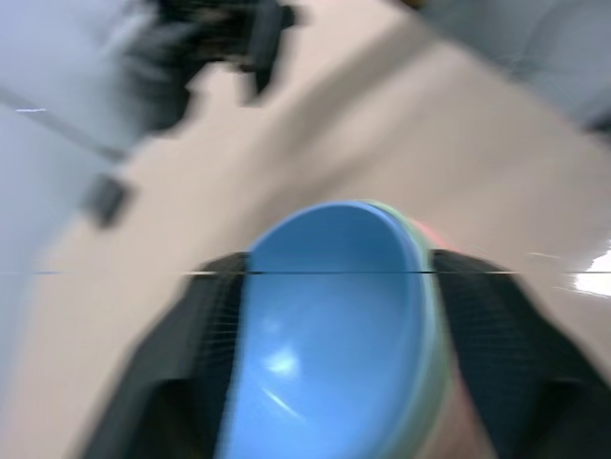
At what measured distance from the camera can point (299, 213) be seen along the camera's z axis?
19.5cm

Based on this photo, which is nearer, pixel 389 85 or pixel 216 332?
pixel 216 332

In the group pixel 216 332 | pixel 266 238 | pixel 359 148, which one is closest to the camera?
pixel 216 332

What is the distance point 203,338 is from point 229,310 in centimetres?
1.2

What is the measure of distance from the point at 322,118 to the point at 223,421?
32.0cm

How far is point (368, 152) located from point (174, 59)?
0.16 m

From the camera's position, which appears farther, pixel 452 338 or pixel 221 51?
pixel 221 51

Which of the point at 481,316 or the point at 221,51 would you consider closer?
the point at 481,316

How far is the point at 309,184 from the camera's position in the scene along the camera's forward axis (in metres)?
0.33

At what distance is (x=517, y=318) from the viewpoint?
68 mm

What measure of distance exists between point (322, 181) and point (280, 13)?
0.474ft

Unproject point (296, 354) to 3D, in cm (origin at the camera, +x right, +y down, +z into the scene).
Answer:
(-0.5, 6.6, 20.3)

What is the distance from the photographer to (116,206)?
60.7cm

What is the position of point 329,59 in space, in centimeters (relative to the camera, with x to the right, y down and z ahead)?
(2.5, -17.8, 38.9)

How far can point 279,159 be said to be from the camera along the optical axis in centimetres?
37.4

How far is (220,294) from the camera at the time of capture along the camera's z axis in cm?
7.5

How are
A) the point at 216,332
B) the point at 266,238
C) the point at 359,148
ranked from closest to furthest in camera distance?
the point at 216,332 → the point at 266,238 → the point at 359,148

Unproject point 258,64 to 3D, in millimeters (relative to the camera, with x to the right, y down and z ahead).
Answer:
(-27, -94, 212)

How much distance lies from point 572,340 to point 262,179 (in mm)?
332

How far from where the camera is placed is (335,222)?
0.627 feet

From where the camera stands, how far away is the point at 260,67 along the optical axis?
213mm

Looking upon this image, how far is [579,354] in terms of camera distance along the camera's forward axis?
0.07 meters

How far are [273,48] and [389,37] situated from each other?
0.607 ft
